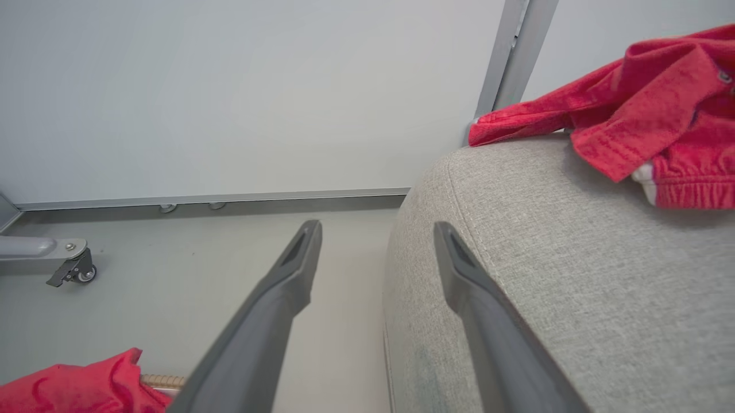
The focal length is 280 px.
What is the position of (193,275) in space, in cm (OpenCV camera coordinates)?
(-33.1, 13.0, 53.0)

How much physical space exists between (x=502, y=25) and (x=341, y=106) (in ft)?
0.893

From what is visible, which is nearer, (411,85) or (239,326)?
(239,326)

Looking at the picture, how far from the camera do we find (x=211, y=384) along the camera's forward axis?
54 mm

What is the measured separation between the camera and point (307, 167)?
1.808ft

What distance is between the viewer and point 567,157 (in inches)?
8.20

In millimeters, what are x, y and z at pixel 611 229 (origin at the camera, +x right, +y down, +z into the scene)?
(136, 12, 153)

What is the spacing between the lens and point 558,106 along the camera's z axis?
0.214 metres

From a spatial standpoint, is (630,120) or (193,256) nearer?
(630,120)

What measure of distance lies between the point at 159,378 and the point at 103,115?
17.05 inches

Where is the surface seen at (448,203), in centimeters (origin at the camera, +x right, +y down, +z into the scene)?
(6.3, -0.2, 21.7)

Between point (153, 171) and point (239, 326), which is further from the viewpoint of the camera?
point (153, 171)

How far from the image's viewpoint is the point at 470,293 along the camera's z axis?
7.6 centimetres

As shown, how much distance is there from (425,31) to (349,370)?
0.512m

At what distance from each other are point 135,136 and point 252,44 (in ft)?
0.894

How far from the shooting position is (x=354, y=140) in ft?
1.707

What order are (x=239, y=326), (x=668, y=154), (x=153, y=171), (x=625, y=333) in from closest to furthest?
(x=239, y=326) → (x=625, y=333) → (x=668, y=154) → (x=153, y=171)

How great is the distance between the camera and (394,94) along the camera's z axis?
0.468 meters

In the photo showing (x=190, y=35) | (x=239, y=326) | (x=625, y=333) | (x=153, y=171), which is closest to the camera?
(x=239, y=326)

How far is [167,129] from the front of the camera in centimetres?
47.5

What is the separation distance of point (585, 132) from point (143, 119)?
597mm

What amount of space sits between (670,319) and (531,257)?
6.1 cm

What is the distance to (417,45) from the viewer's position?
421mm
